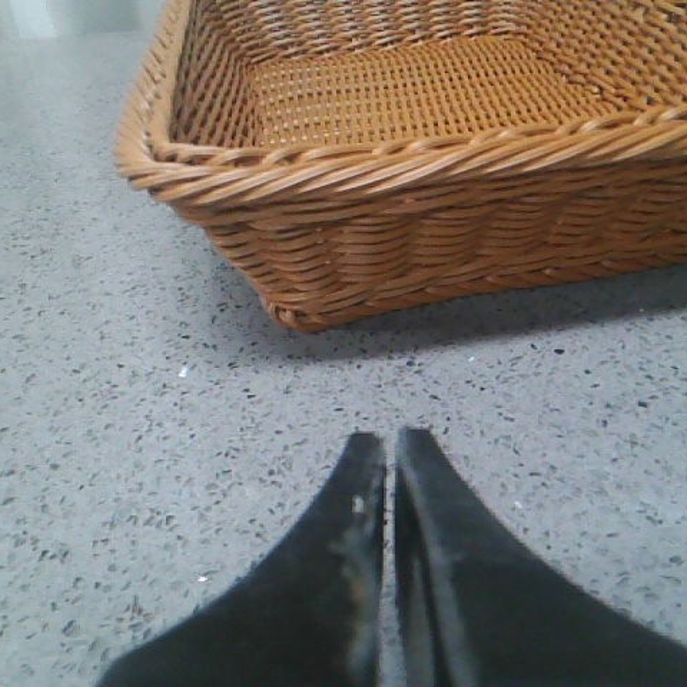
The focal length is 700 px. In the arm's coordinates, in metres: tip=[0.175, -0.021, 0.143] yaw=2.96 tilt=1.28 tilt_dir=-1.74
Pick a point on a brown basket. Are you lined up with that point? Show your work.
Brown basket: pixel (378, 156)
Going straight down, the gripper lands at: (383, 633)
Gap right in the picture: about 0.000 m
Gap up in the picture: about 0.083 m
Picture right, in the arm's axes = (cos(yaw), sin(yaw)) = (cos(2.96), sin(2.96)) = (-0.984, 0.181)
Picture up, in the arm's axes = (-sin(yaw), cos(yaw)) = (-0.181, -0.984)
Move = gap right * picture right + gap up * picture up = 0.000 * (-0.984, 0.181) + 0.083 * (-0.181, -0.984) = (-0.015, -0.082) m
Target = tip + move = (0.175, -0.021) + (-0.015, -0.082) = (0.160, -0.103) m
Distance to move = sqrt((-0.015)^2 + (-0.082)^2) = 0.083 m
Lined up (within 0.02 m)? 0.083 >= 0.02, so no
